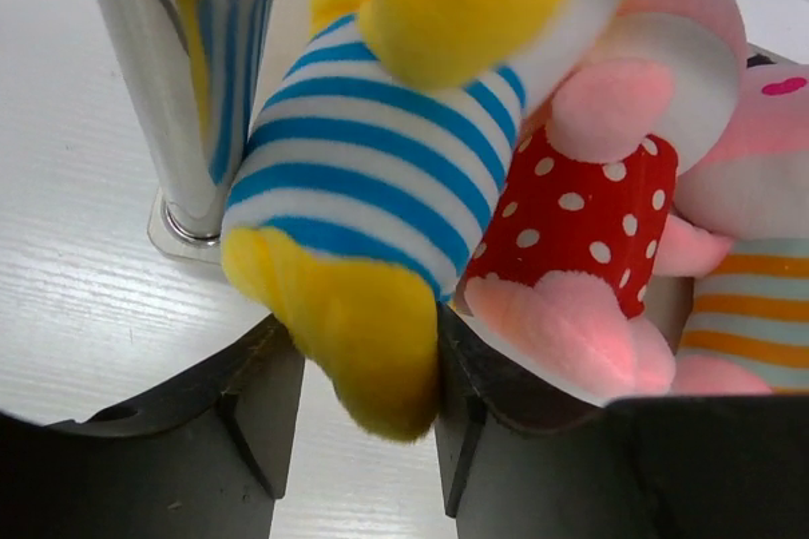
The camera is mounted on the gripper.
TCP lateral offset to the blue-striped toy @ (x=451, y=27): Right: 1.9 cm
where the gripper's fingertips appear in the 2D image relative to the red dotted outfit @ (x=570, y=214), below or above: Below
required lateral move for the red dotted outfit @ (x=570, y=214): Right
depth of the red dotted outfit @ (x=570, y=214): 17.3 cm
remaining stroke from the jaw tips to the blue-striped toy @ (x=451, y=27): 2.1 cm
